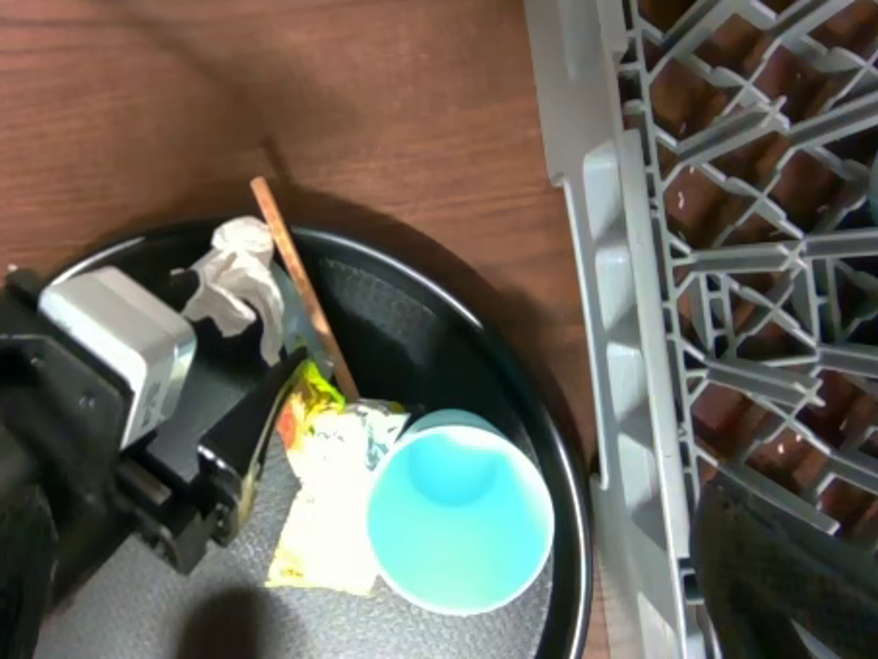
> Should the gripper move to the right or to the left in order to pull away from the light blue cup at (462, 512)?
left
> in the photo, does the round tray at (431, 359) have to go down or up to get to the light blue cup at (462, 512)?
down
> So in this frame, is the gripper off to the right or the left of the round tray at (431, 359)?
left
